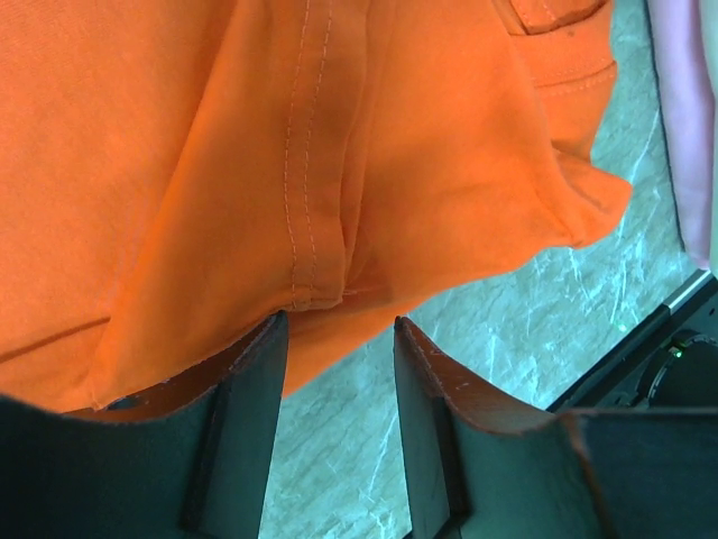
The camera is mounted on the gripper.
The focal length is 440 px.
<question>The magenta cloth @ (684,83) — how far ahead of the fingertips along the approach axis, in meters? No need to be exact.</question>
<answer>0.11</answer>
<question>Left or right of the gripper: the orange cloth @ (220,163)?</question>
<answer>left</answer>
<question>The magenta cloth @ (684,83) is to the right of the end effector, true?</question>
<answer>Yes.</answer>
